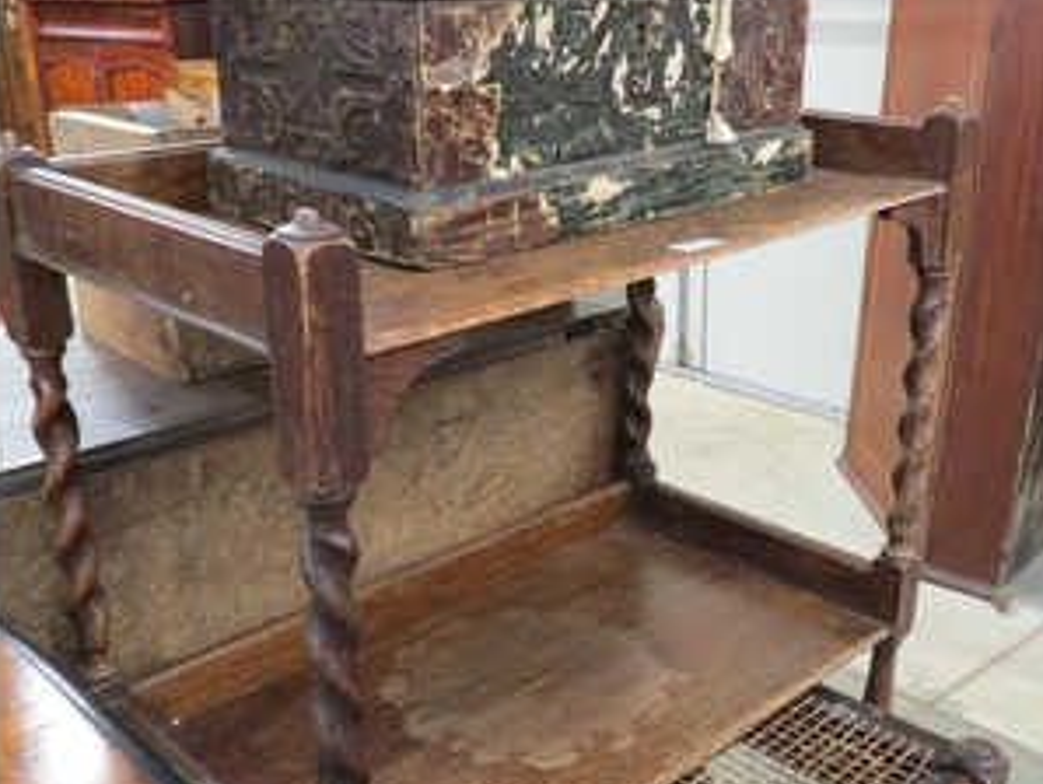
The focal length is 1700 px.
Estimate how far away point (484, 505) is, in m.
1.636
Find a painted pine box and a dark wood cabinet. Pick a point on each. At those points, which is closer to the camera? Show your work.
Painted pine box: at (502, 89), depth ≈ 110.4 cm
Dark wood cabinet: at (1041, 201), depth ≈ 231.1 cm
Compare the depths: 110.4 < 231.1
Closer to the camera: painted pine box
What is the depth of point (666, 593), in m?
1.612
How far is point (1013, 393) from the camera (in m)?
2.424
